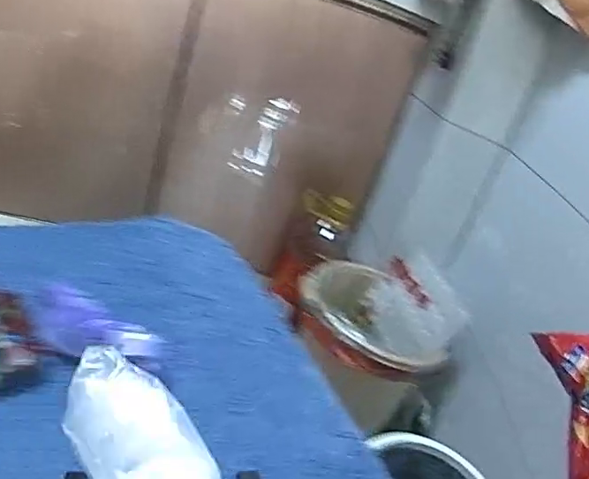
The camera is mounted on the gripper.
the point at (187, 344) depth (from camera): 0.386 meters
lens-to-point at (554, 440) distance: 0.652 meters
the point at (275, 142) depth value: 1.123 meters
